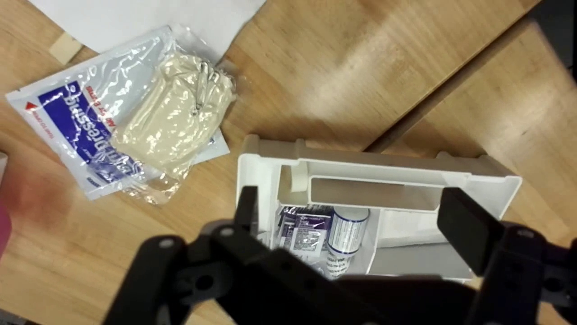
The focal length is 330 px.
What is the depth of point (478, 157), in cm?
30.0
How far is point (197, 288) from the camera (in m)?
0.111
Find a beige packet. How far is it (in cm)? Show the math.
Position in the image: (171, 118)
Edge pixels: (146, 95), (210, 138)
Apparent size = √((210 - 146)² + (138 - 95)²) = 77 px
Real size ≈ 5.5 cm
Depth = focal length × real size / apparent size = 330 × 5.5 / 77 = 23.6 cm
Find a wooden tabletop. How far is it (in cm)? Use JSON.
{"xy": [311, 81], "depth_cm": 25.8}
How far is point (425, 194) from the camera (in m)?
0.302
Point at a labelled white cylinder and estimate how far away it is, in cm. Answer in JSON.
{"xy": [348, 230], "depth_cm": 29.2}
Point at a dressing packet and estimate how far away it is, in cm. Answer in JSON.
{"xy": [72, 118], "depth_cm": 25.5}
